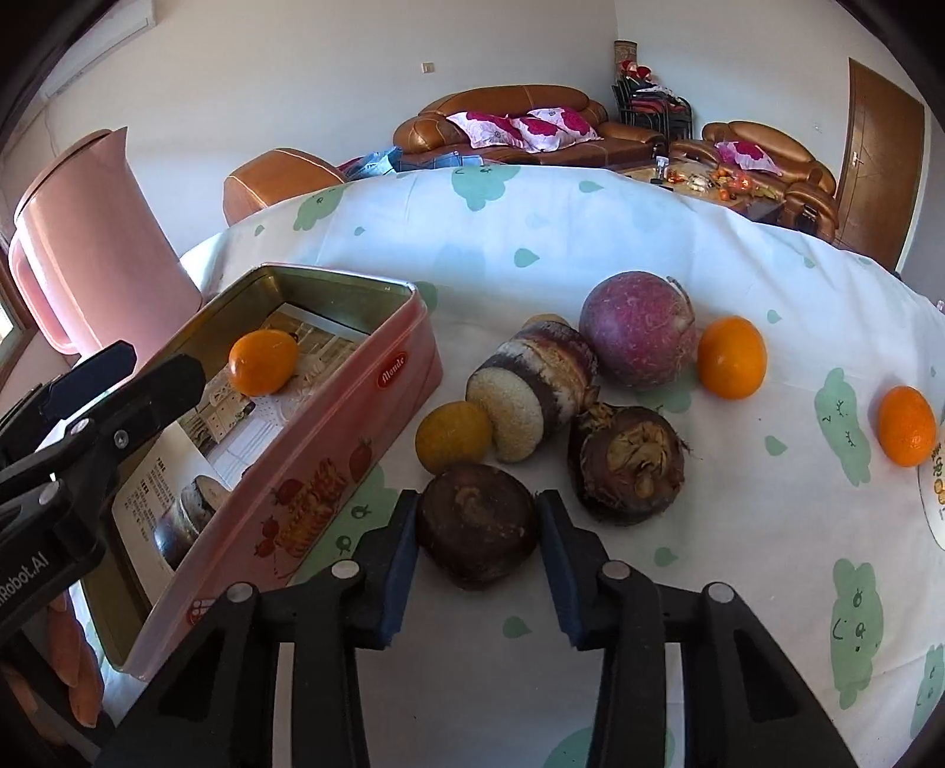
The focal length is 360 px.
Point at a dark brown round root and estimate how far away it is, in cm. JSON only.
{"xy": [479, 523], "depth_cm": 10.3}
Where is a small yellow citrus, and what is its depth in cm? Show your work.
Pixel: (453, 438)
Endpoints: (415, 446), (491, 424)
Size in the image = √((491 - 415)² + (446 - 424)²) = 79 px
True size ≈ 2.9 cm
Distance from the camera = focal length × true size / size in the image = 360 × 2.9 / 79 = 13.2 cm
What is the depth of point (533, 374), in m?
0.12
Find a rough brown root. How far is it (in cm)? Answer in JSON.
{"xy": [629, 464], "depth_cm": 10.8}
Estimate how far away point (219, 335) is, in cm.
19.4
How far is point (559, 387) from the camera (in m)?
0.12
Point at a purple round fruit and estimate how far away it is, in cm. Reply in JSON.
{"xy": [638, 331], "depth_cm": 12.3}
